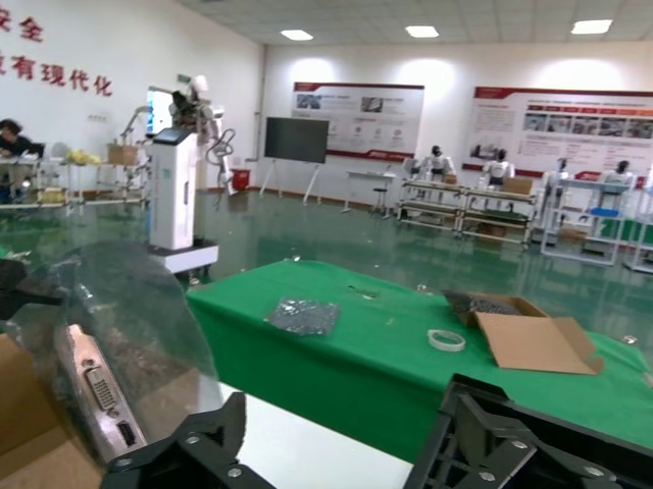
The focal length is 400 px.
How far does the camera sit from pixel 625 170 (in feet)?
18.841

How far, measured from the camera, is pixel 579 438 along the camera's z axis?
426 millimetres

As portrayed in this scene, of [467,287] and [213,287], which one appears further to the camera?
[467,287]

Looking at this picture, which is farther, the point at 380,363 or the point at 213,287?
the point at 213,287

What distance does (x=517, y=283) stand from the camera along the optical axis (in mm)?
4147

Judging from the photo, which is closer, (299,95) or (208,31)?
(208,31)

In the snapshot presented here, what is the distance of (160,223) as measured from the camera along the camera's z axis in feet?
9.986

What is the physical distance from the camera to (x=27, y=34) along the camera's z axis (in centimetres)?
461.6

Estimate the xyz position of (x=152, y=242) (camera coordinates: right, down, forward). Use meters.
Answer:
(-1.368, -0.032, 3.096)

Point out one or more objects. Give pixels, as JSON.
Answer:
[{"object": "bag", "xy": [134, 307]}]

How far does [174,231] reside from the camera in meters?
3.020

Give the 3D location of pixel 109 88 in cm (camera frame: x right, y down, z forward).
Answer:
(-300.0, -218.3, 542.5)

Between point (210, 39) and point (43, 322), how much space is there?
7.565 meters

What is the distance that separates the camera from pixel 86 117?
5233 millimetres

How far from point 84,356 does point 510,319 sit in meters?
1.067

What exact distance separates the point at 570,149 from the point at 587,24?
169.7 cm

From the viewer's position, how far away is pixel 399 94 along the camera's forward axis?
7.059 meters

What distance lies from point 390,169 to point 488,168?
1.713 meters
